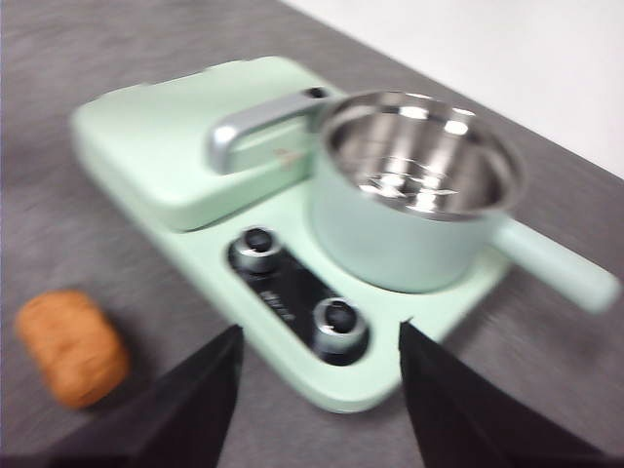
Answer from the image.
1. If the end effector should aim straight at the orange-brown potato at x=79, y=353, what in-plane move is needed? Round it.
6 inches to the left and 4 inches down to line up with the orange-brown potato at x=79, y=353.
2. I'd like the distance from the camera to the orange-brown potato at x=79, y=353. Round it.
11 inches from the camera.
